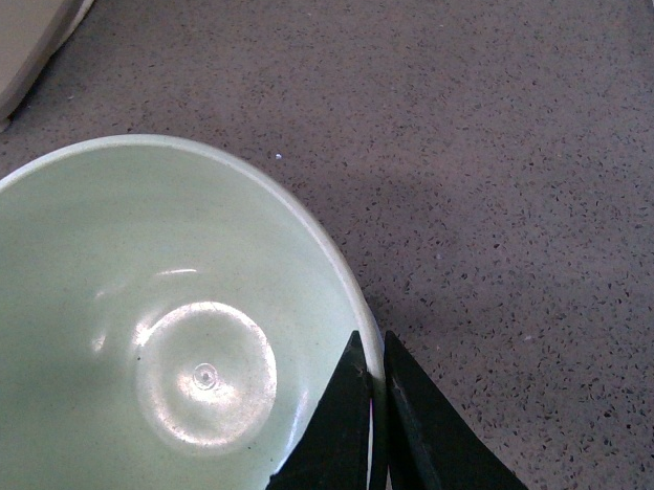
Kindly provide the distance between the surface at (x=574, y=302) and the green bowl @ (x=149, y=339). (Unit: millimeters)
186

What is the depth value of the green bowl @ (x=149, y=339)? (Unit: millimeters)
151

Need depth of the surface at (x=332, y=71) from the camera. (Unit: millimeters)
258

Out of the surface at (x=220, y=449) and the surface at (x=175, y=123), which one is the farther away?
surface at (x=175, y=123)

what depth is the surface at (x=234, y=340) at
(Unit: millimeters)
149

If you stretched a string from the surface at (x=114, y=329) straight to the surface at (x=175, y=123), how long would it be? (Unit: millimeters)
140

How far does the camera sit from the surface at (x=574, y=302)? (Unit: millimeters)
194

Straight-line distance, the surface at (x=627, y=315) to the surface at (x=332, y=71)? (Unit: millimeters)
206

